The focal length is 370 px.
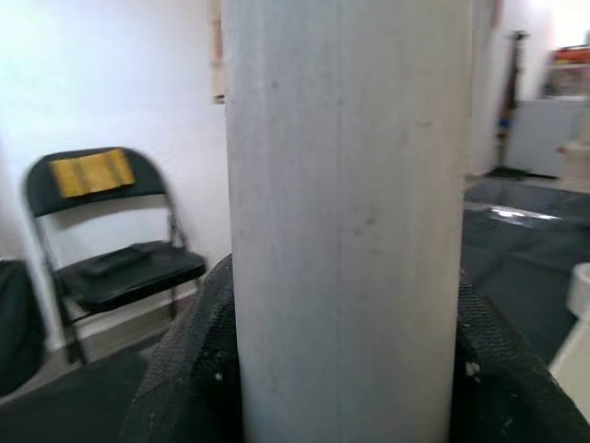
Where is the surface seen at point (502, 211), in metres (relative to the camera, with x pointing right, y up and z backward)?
(0.344, 0.006, -0.614)

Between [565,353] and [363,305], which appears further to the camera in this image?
[565,353]

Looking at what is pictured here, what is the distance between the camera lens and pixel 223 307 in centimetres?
6.5

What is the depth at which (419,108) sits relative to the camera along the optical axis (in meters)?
0.058

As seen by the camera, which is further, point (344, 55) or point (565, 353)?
point (565, 353)

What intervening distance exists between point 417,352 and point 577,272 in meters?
0.385

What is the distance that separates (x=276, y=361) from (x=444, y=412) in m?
0.029

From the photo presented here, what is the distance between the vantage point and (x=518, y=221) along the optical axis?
56.3cm

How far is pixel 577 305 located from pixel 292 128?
0.381 m

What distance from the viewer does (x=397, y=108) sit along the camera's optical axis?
0.057m

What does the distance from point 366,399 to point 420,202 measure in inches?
1.21

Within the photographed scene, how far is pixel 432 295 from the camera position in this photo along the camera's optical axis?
5.7 cm

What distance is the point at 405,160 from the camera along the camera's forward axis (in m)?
0.056

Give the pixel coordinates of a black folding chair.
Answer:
[111, 268]

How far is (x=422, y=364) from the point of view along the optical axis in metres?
0.057

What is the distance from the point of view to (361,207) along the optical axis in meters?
0.055

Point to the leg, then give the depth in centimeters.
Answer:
[346,221], 5.4 centimeters

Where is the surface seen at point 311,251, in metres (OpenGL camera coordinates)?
(0.002, -0.005, -0.055)
